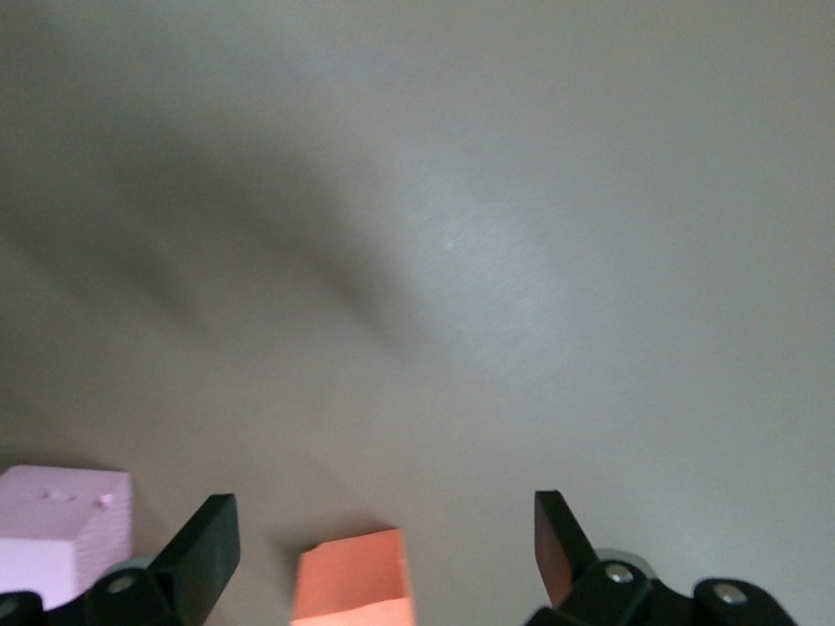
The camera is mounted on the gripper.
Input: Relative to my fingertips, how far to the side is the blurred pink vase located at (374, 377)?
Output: no blurred pink vase visible
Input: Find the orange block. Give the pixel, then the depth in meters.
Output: (350, 579), 0.284 m
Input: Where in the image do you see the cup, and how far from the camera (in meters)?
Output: not in the image
